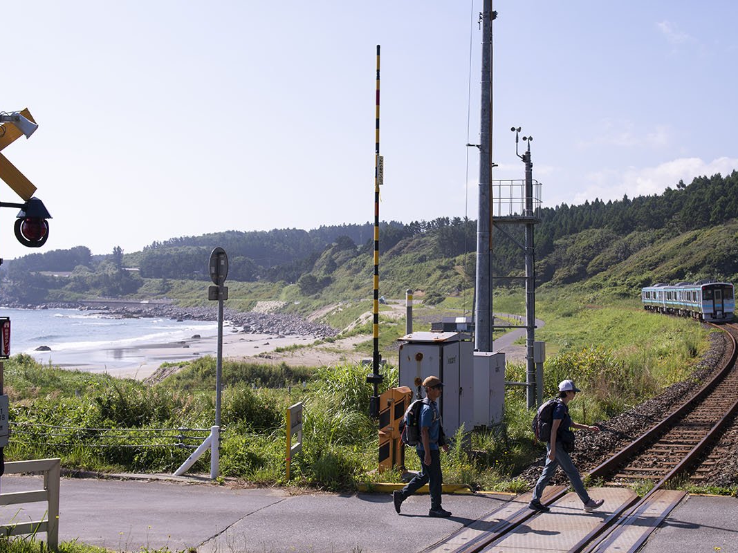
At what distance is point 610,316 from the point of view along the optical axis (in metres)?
55.8

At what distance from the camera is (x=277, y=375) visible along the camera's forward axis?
37.3 metres

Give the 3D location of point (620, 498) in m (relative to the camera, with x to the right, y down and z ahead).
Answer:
(2.98, 2.64, 8.21)

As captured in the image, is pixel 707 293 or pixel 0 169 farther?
pixel 707 293

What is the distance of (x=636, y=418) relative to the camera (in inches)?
566

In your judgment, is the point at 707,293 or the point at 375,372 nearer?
the point at 375,372

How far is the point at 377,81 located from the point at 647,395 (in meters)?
11.2

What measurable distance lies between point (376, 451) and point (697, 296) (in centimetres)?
4011

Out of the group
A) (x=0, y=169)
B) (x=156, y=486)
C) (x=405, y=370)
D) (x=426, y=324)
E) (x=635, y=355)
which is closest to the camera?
(x=0, y=169)

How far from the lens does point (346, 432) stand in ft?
37.5

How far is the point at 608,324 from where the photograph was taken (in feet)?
168

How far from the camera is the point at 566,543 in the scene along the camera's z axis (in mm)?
6509

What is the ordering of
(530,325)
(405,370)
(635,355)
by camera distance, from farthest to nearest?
(635,355) > (530,325) > (405,370)

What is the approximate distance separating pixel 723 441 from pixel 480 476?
233 inches

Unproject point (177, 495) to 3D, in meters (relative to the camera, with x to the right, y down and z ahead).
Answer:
(-2.33, 2.68, 8.90)

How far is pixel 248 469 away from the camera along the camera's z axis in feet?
32.3

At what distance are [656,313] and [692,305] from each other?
8852mm

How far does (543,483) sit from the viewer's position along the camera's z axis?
25.0 feet

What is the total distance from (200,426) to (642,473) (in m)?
7.02

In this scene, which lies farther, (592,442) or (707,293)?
(707,293)

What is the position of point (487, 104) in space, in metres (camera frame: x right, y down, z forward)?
(2.44, -3.54, 14.45)

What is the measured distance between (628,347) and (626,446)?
21.3 meters

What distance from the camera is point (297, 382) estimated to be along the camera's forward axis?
35.9m
